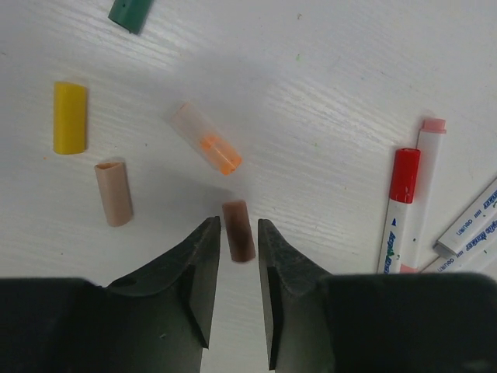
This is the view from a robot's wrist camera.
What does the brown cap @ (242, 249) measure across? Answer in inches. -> 0.5 inches
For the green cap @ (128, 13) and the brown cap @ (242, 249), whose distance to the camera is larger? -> the brown cap
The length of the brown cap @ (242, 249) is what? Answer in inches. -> 1.3 inches
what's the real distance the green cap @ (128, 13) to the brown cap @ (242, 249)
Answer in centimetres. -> 11.9 centimetres
